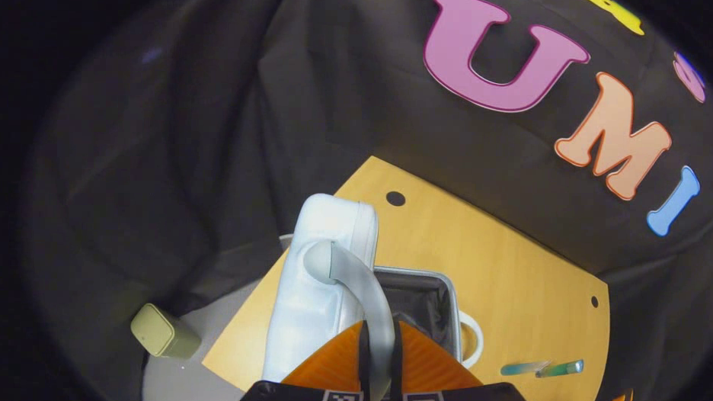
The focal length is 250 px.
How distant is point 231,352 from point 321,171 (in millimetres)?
717

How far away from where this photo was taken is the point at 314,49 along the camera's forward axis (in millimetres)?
537

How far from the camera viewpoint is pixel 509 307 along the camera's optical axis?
1.481ft

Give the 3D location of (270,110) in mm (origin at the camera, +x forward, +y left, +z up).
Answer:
(698, 277, 330)

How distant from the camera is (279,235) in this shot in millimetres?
1198

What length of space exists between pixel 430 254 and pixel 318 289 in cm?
42.7

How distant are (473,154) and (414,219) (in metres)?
0.246

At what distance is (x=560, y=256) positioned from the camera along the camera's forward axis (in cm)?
59.3

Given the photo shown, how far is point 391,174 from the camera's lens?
0.713 meters

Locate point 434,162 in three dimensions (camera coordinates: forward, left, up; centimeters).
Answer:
(64.6, -21.3, 12.6)

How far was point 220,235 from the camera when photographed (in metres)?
0.818

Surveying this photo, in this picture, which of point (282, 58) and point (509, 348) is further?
point (282, 58)

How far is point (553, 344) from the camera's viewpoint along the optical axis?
37.2 cm

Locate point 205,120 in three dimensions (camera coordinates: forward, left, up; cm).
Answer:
(53.1, 40.7, 25.2)

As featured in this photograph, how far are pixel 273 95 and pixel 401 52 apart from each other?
405 mm

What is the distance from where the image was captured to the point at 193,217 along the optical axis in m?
0.667

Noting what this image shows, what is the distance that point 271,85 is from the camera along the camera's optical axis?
24.66 inches

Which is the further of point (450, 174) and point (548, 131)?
point (450, 174)

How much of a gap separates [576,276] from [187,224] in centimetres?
131.9

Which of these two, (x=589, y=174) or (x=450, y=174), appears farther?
(x=450, y=174)

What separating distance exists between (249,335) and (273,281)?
0.393 feet
